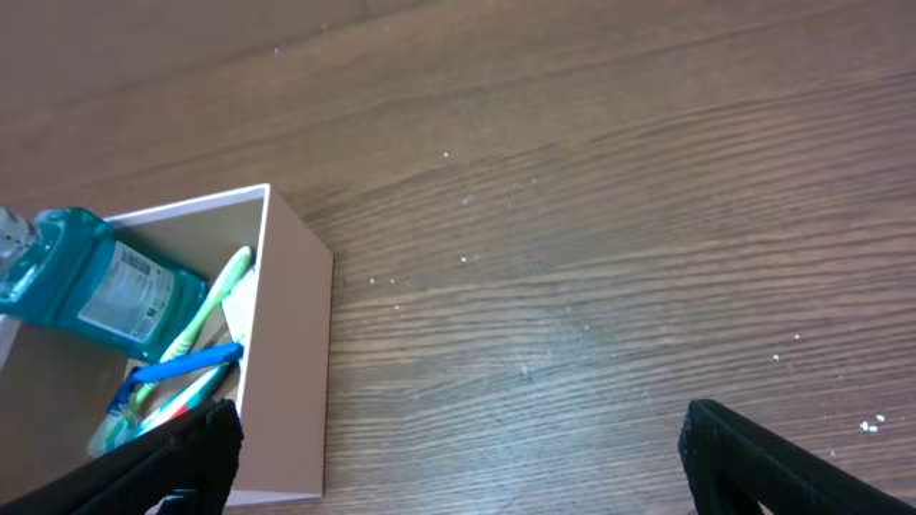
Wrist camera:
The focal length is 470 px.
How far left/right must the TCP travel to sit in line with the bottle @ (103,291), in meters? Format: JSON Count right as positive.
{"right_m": -0.235}
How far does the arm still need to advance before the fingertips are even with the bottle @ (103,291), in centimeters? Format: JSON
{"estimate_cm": 19.6}
